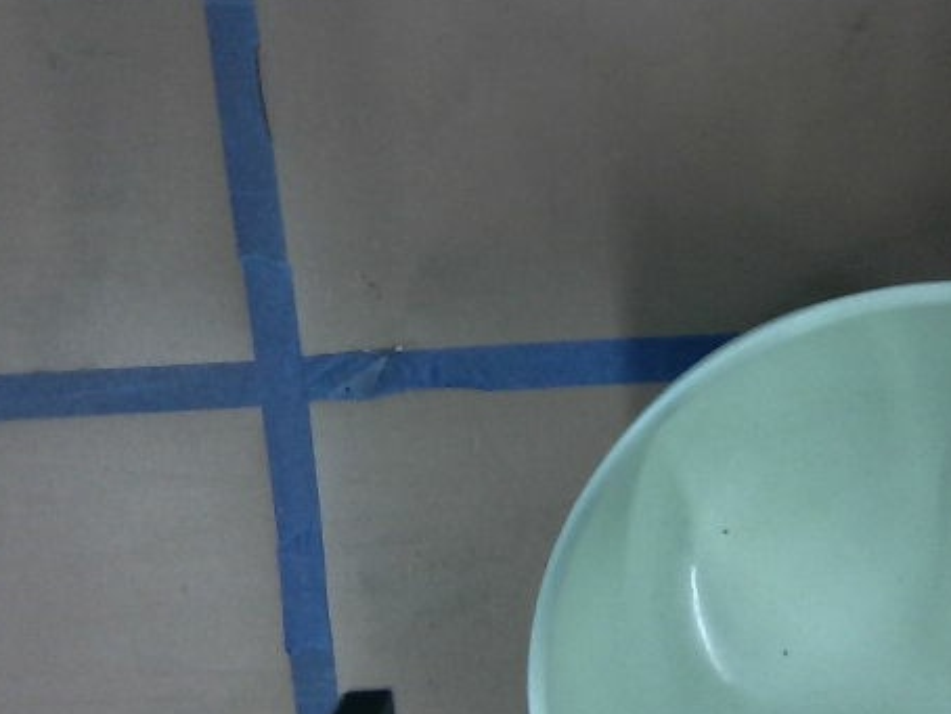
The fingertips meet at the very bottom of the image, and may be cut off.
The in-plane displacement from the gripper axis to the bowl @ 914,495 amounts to 5cm right and 2cm up.
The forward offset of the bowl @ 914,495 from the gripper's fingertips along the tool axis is 5cm.
